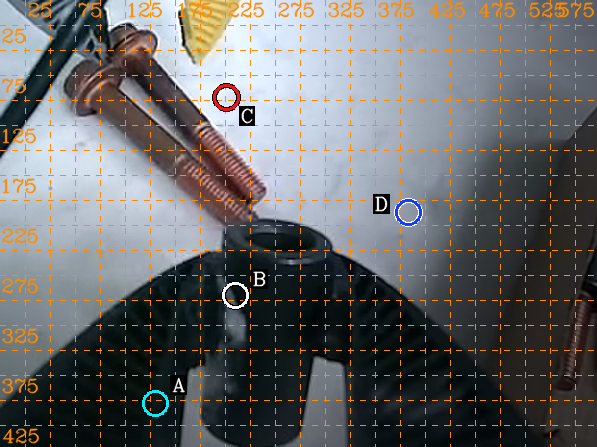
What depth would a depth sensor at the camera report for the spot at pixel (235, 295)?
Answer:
0.126 m
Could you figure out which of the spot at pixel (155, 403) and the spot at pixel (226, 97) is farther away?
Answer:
the spot at pixel (226, 97)
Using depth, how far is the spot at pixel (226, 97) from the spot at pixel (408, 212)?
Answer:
0.075 m
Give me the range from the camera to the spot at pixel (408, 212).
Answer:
0.238 m
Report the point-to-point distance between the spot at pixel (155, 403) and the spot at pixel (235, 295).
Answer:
0.035 m
